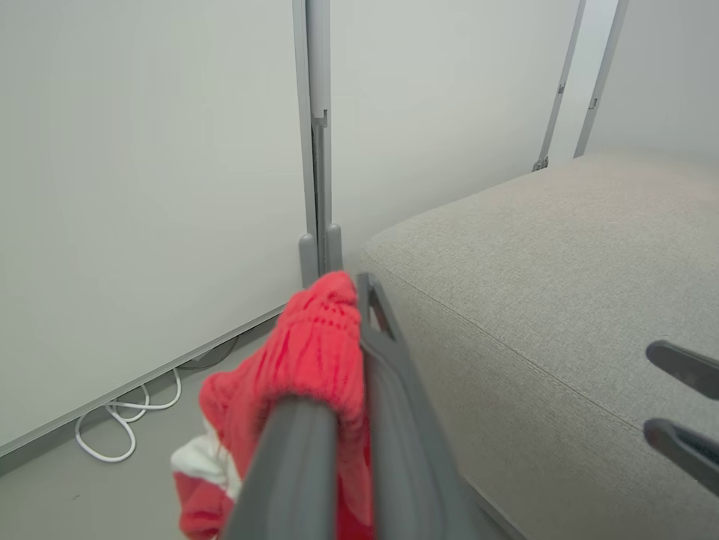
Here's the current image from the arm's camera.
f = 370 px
Query: For the fabric seen at (317, 338) and the point at (126, 520), whose distance to the camera is larger?
Result: the point at (126, 520)
Query: Which one is less deep in the scene, the point at (90, 154) or the point at (655, 411)?
Result: the point at (655, 411)
Query: Measure how much further back the point at (456, 386) is relative to the point at (632, 361).
Result: roughly 94 millimetres
Query: I'm wondering how far the fabric seen at (317, 338) is from the point at (632, 361).
Result: roughly 402 millimetres
Query: Please determine how far apart the point at (126, 520) and the point at (195, 253) are.
Result: roughly 436 millimetres
Query: What's the z-distance of the point at (195, 253) from the camera?
Result: roughly 665 millimetres
Query: Where along the depth axis is the point at (60, 403), counting from the camera?
Result: roughly 607 millimetres
